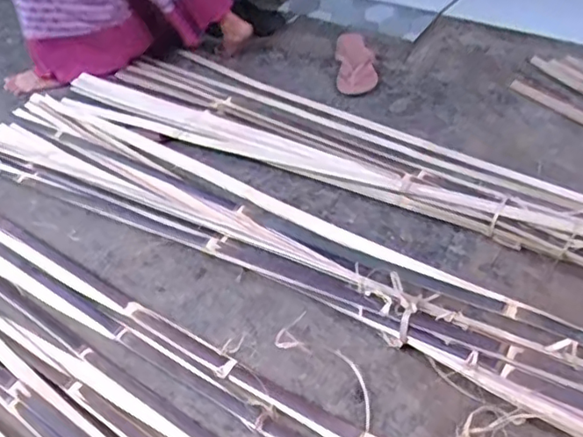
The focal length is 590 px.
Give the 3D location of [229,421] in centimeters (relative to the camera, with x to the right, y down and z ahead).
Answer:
(-7.7, 25.3, 73.0)

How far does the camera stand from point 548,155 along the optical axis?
1101 mm

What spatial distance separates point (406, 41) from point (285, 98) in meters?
0.401

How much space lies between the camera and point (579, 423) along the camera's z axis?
2.201 ft

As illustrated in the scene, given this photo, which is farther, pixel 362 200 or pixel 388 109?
pixel 388 109

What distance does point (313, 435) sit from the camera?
2.304ft

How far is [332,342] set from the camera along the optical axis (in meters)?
0.824

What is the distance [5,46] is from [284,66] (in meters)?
0.751

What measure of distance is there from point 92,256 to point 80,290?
0.271ft

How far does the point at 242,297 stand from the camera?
2.908ft

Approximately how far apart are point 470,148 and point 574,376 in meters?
0.607

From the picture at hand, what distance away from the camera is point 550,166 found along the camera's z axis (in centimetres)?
108.4

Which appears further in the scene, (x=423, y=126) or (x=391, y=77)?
(x=391, y=77)

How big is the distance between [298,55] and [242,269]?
27.88 inches

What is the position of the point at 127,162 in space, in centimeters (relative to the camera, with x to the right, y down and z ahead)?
(-31.1, -10.6, 112.9)

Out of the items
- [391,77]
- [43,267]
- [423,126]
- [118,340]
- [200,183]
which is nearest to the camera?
[118,340]

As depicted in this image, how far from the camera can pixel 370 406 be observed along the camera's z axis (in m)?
0.735

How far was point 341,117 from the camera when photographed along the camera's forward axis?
120.5 cm

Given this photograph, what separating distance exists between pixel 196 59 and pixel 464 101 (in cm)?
64.9

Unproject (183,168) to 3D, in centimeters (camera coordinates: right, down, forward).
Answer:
(-19.5, -9.0, 107.8)

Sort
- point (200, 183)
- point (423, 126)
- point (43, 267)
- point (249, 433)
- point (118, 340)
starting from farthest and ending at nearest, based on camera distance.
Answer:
point (423, 126) > point (200, 183) > point (43, 267) > point (118, 340) > point (249, 433)

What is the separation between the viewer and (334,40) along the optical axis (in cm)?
144.3

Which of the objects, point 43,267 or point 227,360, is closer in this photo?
point 227,360
